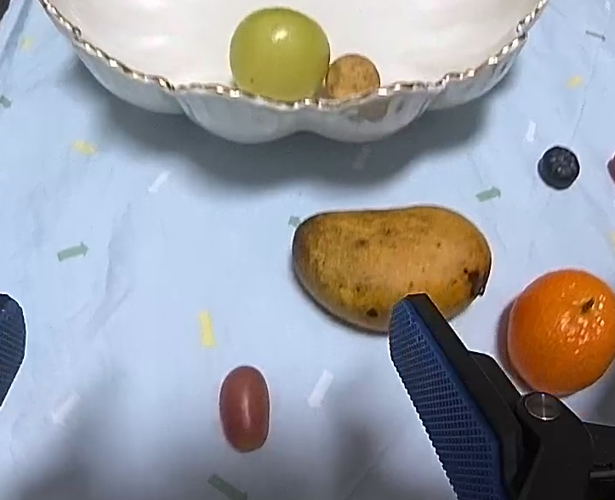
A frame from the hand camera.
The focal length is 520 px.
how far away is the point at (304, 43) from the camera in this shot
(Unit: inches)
Depth: 8.7 in.
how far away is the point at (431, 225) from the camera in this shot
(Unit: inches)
Depth: 7.4 in.
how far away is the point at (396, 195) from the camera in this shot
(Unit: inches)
Depth: 9.3 in.
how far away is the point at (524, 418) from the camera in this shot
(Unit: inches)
Depth: 3.2 in.
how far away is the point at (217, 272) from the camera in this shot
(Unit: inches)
Depth: 8.4 in.
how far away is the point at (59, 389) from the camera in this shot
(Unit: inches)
Depth: 7.2 in.
